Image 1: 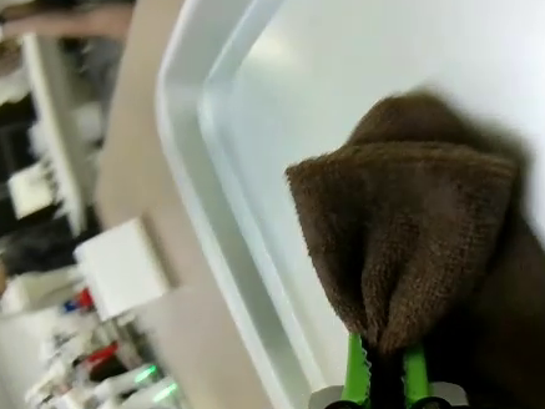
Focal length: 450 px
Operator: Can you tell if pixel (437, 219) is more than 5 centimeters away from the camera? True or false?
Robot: true
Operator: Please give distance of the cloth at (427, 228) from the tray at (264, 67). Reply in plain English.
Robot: The tray at (264, 67) lies at a distance from the cloth at (427, 228) of about 13.1 centimeters.
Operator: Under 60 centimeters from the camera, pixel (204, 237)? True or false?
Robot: true
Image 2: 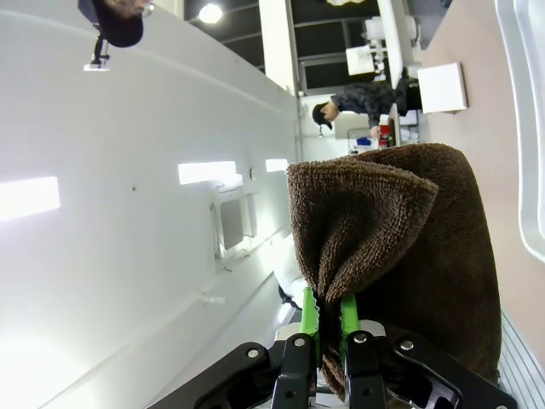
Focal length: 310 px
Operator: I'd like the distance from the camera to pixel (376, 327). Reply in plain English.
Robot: Pixel (376, 327) lies at roughly 10.1 centimeters from the camera.
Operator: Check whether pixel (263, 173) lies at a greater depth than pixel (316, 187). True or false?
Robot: true
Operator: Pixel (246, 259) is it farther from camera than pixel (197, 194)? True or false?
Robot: true
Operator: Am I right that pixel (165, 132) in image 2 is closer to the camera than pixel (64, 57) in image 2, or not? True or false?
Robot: false
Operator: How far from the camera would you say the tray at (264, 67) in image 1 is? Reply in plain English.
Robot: Seen from the camera, the tray at (264, 67) in image 1 lies at a depth of 21.8 centimeters.
